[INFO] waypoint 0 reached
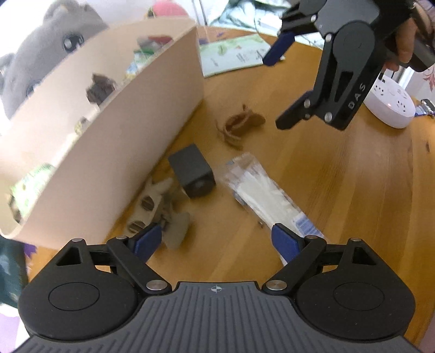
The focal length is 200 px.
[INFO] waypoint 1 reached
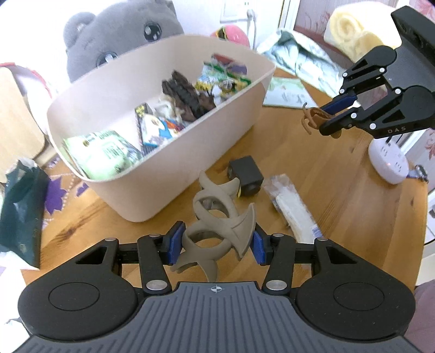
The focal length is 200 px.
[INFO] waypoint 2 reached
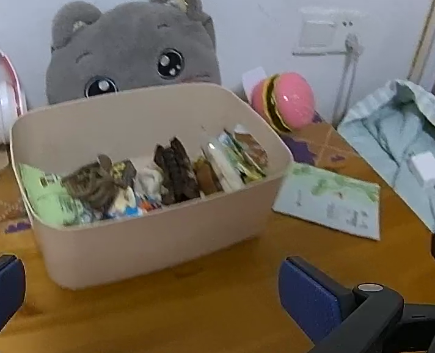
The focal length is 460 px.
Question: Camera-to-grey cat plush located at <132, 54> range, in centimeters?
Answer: 58.1 cm, roughly.

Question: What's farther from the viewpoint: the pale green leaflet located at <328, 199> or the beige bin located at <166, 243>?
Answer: Probably the pale green leaflet.

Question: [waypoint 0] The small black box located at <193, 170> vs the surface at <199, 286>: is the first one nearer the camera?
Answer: no

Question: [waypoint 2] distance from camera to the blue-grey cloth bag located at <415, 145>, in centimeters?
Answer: Somewhere near 83.4 cm.

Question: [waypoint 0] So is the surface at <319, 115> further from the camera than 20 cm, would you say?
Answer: no

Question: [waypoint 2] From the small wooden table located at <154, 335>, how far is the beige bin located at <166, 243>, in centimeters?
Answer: ~9.7 cm

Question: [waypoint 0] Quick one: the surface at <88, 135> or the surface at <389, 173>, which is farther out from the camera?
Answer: The surface at <389, 173>.

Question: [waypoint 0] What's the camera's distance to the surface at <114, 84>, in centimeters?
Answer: About 20.5 cm.

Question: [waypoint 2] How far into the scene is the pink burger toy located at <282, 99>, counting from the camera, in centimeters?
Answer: Close to 66.4 cm.

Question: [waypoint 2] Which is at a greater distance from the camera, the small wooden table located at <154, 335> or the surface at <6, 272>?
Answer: The small wooden table located at <154, 335> is the more distant one.

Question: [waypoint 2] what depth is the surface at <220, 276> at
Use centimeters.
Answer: 52.2 cm, roughly.

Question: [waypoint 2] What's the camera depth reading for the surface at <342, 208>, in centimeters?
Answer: Estimated at 64.2 cm.

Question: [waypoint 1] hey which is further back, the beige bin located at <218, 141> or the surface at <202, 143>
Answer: The beige bin located at <218, 141> is farther.

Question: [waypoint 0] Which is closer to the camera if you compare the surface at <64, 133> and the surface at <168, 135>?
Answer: It looks like the surface at <168, 135> is nearer.

